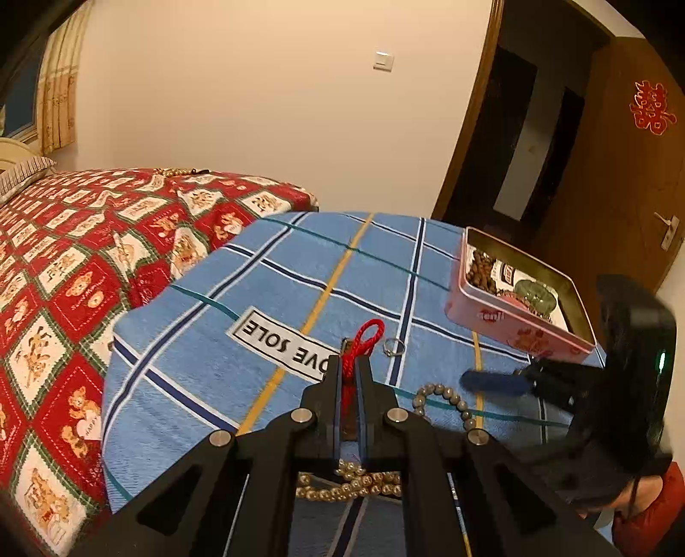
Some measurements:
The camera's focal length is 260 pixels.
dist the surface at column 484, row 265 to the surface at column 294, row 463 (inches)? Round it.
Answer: 13 inches
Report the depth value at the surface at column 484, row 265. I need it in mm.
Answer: 306 millimetres
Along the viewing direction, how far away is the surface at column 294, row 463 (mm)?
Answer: 67 millimetres
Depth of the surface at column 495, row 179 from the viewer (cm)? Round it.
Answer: 249 centimetres
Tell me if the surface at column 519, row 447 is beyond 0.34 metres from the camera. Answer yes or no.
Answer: no
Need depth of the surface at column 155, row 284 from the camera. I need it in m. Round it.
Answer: 0.22 metres
